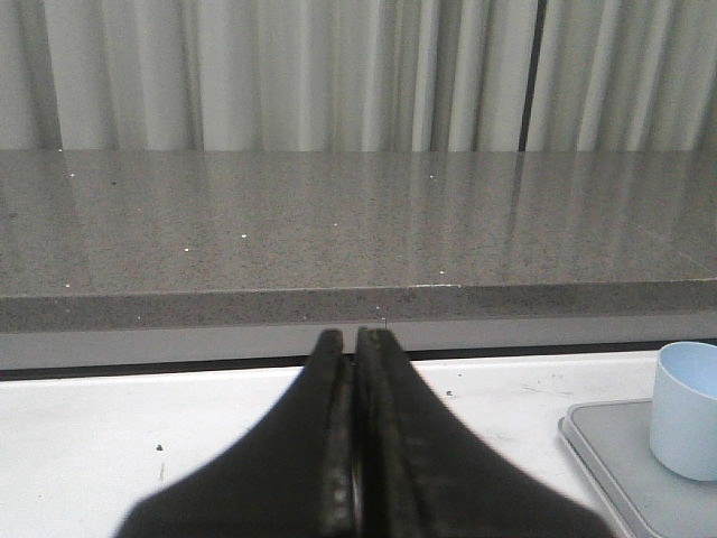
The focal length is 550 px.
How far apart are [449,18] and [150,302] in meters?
0.904

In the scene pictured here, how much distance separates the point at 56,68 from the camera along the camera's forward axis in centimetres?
108.0

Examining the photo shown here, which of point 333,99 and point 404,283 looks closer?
point 404,283

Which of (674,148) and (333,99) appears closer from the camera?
(333,99)

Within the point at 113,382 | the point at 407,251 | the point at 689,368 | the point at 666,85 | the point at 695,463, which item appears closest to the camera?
the point at 695,463

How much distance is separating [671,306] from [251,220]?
534 mm

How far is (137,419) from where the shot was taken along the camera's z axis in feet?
1.733

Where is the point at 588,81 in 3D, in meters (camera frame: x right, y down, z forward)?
(0.509, -0.361, 1.228)

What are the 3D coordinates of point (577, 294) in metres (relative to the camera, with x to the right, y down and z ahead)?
(0.241, 0.055, 0.609)

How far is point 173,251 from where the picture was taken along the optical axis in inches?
26.14

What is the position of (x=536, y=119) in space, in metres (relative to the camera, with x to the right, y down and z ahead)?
(0.399, -0.282, 1.247)

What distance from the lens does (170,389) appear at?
1.879ft

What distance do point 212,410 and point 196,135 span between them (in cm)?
80.5

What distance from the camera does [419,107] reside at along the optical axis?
3.947 ft

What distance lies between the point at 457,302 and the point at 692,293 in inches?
10.54

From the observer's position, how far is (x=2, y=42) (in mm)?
1059

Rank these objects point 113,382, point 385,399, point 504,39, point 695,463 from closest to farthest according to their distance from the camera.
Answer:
point 385,399 → point 695,463 → point 113,382 → point 504,39

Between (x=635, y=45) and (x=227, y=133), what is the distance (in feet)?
3.005

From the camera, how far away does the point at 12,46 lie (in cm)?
107.1

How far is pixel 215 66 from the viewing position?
1.125 metres

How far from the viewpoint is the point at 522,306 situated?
1.999 feet

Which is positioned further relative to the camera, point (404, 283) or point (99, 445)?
point (404, 283)

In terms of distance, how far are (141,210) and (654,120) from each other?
1.154 meters
